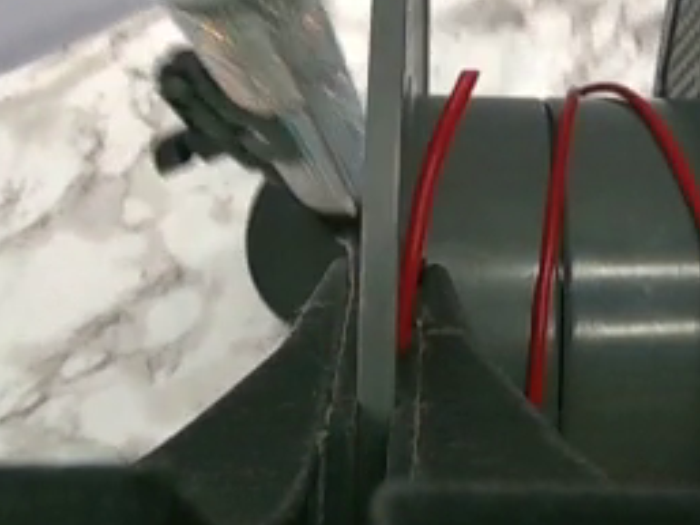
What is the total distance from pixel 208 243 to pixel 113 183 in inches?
2.98

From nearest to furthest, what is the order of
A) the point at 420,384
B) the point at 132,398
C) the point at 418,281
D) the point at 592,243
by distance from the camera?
the point at 420,384 < the point at 418,281 < the point at 592,243 < the point at 132,398

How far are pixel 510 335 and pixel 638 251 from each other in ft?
0.08

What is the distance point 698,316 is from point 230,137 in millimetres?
261

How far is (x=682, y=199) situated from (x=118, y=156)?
1.611 feet

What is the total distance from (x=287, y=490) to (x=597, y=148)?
107mm

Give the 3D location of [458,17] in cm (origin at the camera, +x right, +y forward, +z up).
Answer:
(5.8, 56.0, 13.1)

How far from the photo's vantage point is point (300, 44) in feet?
0.95

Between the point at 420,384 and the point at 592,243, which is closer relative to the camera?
the point at 420,384

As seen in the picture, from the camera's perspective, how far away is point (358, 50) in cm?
57.5

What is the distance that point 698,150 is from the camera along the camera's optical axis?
166 mm

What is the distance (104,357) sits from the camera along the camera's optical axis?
579 mm

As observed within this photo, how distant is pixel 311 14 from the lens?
28.8 cm

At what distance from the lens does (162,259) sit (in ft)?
1.91

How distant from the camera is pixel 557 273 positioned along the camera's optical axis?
15.7 cm

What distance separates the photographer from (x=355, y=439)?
0.09 m

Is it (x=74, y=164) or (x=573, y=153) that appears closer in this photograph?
(x=573, y=153)

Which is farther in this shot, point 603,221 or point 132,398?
point 132,398

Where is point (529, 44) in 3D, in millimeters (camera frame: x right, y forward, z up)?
(93, 539, 113)

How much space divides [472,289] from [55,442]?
461 mm

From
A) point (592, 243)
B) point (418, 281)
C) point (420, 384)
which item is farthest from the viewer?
point (592, 243)

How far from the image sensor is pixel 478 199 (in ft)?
0.52

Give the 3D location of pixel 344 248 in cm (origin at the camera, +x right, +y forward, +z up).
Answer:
(-0.2, 52.3, 0.7)
